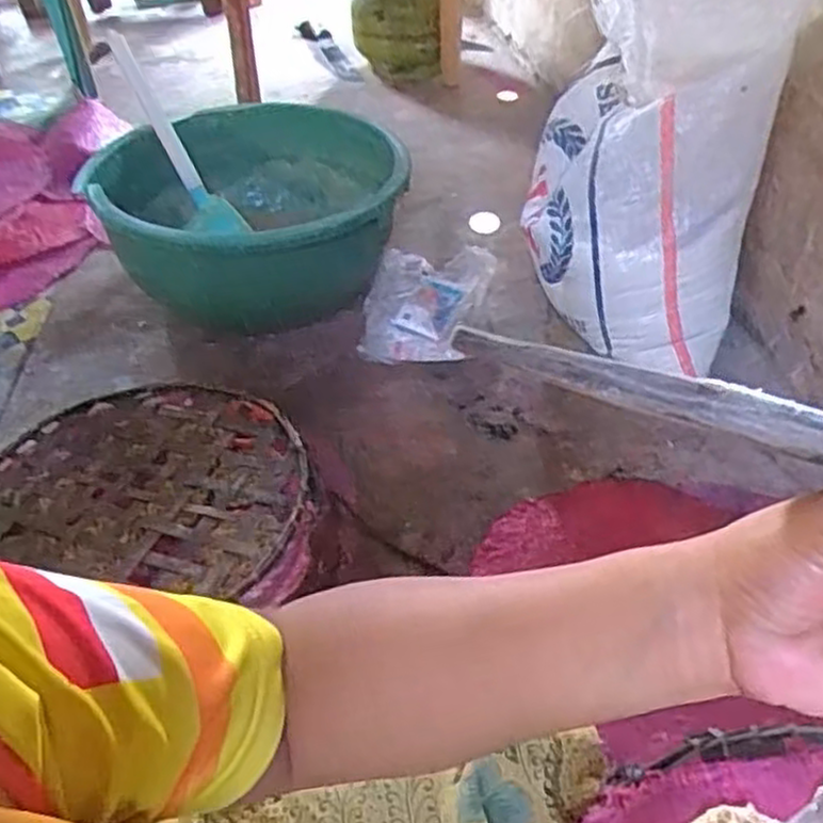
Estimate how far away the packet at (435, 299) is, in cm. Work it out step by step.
Edge pixels: (360, 354), (496, 259)
True size ≈ 24.1 cm
Size in the image = sqrt((496 - 360)^2 + (354 - 259)^2) = 166 px
Focal length ≈ 810 px
Distance = focal length * true size / size in the image = 810 * 24.1 / 166 = 117.6 cm
